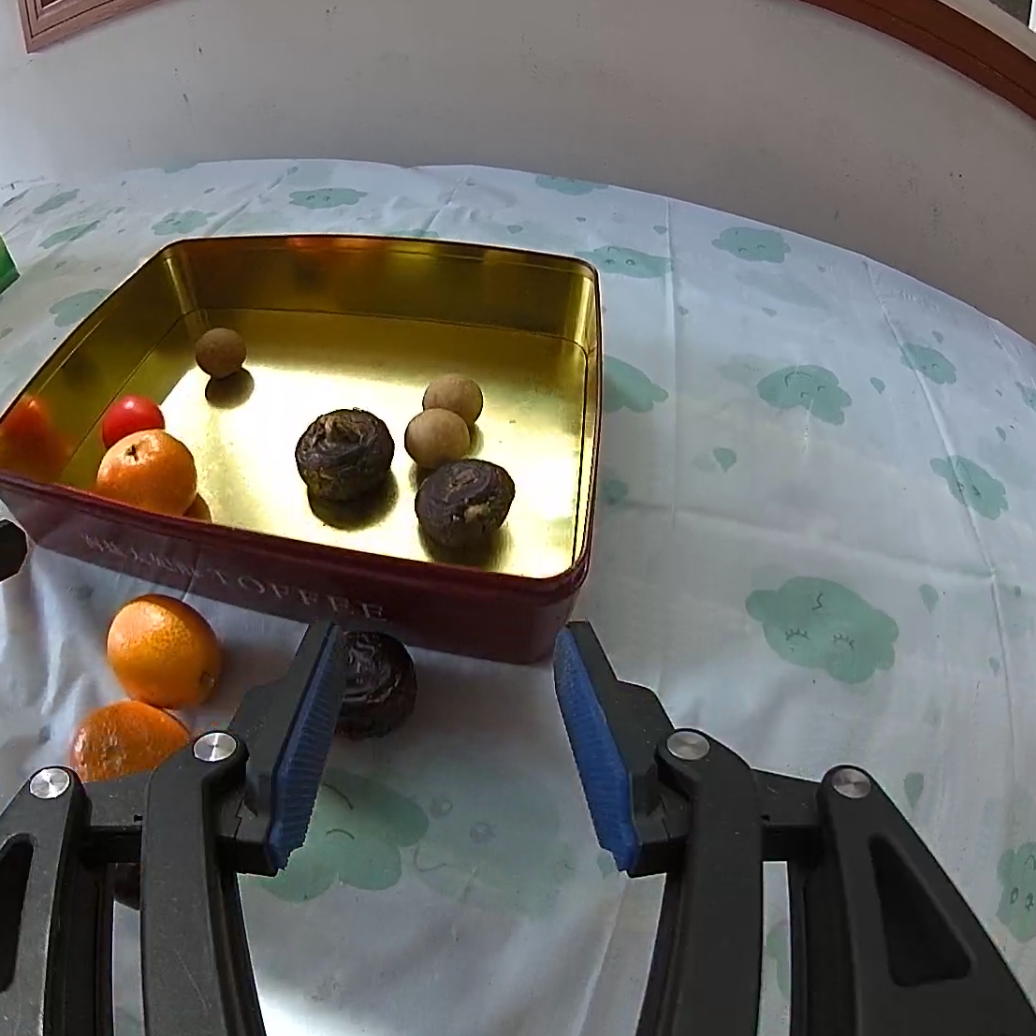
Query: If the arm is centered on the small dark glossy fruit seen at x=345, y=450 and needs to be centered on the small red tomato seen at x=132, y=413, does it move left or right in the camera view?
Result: left
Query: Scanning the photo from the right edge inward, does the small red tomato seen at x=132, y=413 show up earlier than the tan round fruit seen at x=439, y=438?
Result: no
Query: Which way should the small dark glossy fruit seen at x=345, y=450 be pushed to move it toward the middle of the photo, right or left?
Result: right
